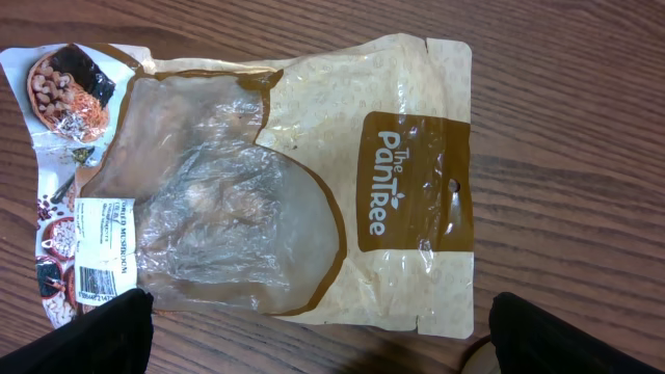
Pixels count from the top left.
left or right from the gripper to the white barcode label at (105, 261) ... Left.
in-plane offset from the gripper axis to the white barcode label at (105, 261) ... Left 102 mm, down 23 mm.
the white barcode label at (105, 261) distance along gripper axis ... 51 mm.
